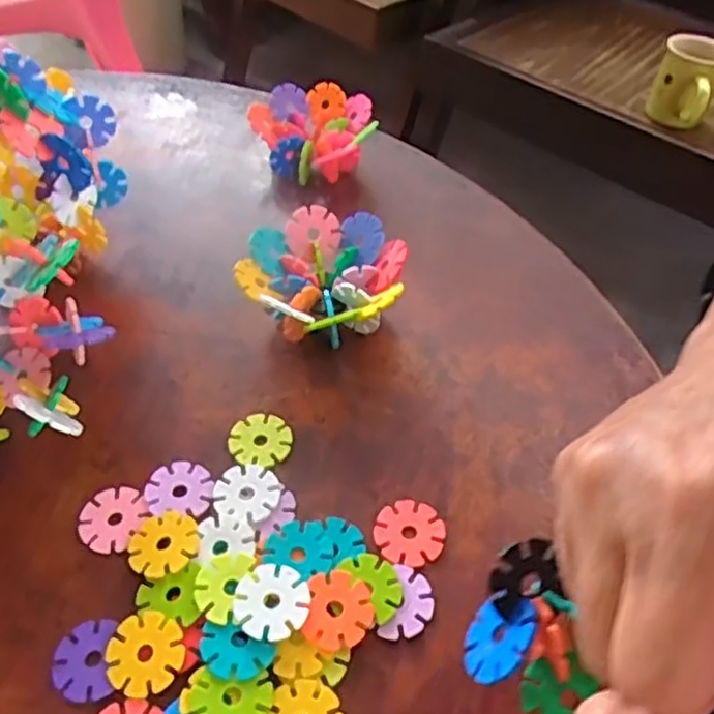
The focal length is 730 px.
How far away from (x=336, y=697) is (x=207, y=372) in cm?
18.3

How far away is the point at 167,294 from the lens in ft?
1.453

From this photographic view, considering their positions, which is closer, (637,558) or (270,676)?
(637,558)

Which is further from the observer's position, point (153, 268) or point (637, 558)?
point (153, 268)

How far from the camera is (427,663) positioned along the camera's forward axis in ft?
0.987

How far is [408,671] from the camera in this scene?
11.76 inches

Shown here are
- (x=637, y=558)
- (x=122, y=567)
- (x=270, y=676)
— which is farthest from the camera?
(x=122, y=567)

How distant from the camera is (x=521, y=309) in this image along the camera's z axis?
1.401 ft

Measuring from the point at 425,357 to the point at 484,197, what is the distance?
0.466ft

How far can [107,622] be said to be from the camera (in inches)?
12.21

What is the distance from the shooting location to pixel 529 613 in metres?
0.251

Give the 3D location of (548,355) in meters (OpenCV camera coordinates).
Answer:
(0.106, -0.001, 0.406)

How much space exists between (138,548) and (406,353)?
17.2cm

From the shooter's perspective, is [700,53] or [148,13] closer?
[700,53]

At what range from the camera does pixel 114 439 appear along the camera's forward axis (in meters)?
0.372

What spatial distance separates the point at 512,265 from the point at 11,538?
311 mm

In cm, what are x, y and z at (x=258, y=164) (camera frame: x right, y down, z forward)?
(-7.0, -13.6, 51.7)

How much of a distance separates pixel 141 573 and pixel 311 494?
3.31 inches

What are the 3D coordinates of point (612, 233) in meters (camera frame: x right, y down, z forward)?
(0.385, -0.187, 1.109)

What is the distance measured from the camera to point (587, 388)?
39.1 cm

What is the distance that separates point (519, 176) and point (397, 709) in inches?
36.02

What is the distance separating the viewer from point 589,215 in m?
1.088

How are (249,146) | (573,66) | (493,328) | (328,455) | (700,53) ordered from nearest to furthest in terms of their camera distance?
1. (328,455)
2. (493,328)
3. (249,146)
4. (700,53)
5. (573,66)
